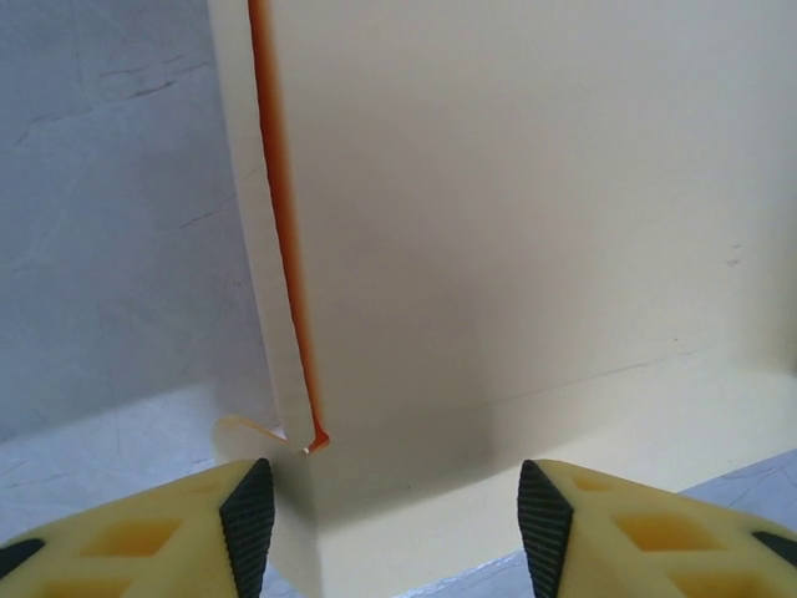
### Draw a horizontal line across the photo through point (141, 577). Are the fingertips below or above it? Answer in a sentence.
In the photo, the fingertips are above point (141, 577).

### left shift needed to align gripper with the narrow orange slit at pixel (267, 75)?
Yes.

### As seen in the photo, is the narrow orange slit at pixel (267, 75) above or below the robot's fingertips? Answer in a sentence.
In the photo, the narrow orange slit at pixel (267, 75) is above the robot's fingertips.

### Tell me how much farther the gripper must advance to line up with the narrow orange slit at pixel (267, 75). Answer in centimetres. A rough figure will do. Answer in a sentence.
Depth-wise, along the approach, the narrow orange slit at pixel (267, 75) lies in front of the fingers by 4 cm.

